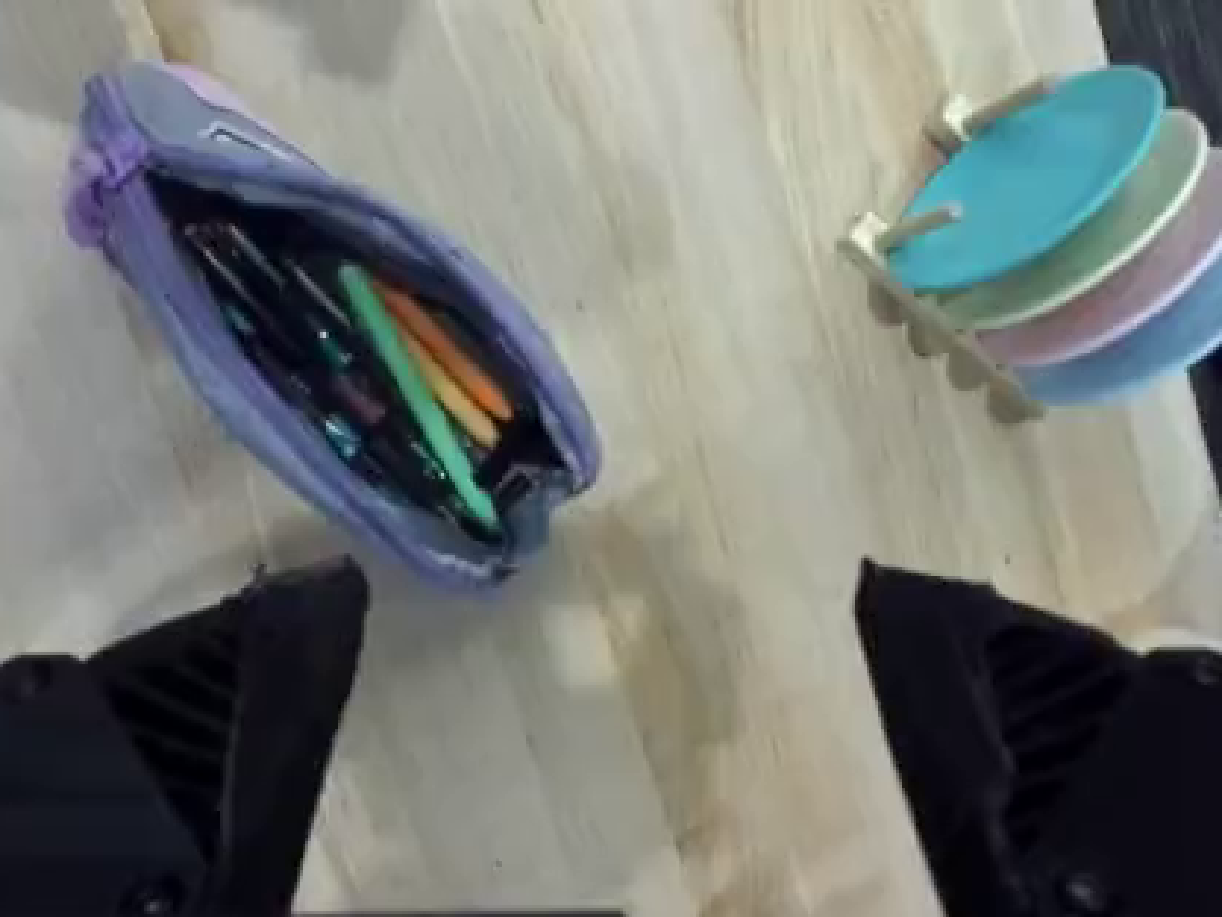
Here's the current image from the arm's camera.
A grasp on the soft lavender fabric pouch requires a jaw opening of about three inches.
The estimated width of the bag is three inches.
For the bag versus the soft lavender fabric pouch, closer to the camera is the soft lavender fabric pouch.
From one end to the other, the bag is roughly eight inches.
